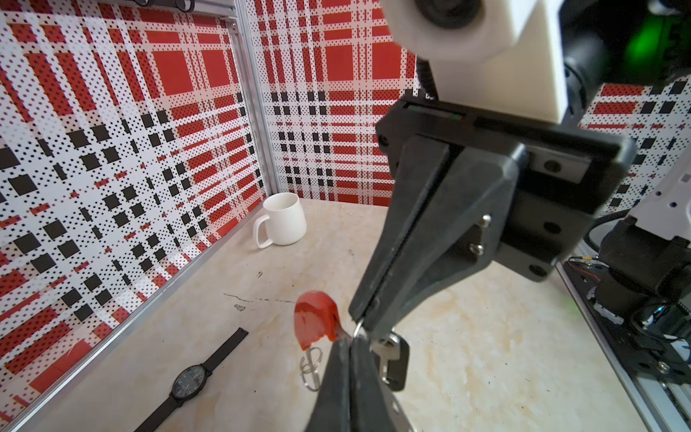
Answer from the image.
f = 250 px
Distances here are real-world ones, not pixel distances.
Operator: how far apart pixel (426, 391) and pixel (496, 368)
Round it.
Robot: Somewhere around 10 cm.
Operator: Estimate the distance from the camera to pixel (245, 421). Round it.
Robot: Maybe 31 cm.
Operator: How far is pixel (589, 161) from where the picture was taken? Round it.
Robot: Depth: 9 cm.
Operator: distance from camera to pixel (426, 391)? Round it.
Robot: Approximately 32 cm.
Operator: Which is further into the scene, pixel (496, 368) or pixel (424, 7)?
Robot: Pixel (496, 368) is further away.
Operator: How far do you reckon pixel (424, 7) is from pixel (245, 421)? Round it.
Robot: About 40 cm, straight-line.
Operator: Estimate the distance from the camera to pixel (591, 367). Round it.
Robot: Approximately 33 cm.
